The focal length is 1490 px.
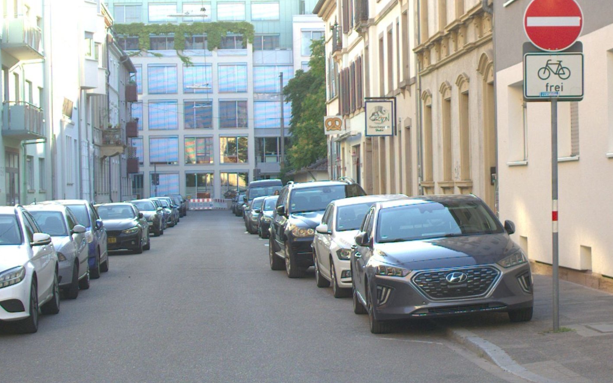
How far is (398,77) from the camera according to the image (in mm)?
45235

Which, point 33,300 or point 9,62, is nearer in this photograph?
point 33,300

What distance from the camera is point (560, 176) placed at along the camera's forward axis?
74.0 ft

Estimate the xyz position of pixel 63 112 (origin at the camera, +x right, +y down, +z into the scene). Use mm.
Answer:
(-9741, -3145, 59895)

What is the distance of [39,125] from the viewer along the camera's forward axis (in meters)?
47.8

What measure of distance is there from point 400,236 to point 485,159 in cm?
1356

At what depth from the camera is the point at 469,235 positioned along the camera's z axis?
1672cm

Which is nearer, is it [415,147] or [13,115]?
[415,147]

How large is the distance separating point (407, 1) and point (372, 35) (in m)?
10.8

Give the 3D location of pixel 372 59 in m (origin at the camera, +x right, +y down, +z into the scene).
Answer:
(2.34, -4.62, 52.58)

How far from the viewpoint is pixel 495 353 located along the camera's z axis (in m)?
14.0

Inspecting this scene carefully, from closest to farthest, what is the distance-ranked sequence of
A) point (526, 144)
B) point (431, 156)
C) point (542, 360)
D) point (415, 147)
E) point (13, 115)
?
point (542, 360)
point (526, 144)
point (431, 156)
point (415, 147)
point (13, 115)

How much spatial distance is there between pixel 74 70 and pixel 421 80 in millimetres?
28968

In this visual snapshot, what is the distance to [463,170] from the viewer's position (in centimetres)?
3376

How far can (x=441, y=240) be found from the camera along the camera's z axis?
16339 millimetres

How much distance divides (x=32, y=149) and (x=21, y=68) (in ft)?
10.4

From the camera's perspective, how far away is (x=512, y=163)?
26.4 metres

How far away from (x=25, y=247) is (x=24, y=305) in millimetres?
1022

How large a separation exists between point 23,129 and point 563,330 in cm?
3475

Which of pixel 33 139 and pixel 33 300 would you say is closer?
pixel 33 300

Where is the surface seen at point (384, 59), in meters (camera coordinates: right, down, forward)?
(2.49, -4.22, 48.12)

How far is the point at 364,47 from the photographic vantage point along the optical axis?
56.5m

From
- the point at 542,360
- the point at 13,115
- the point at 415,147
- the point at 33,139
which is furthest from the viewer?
the point at 33,139
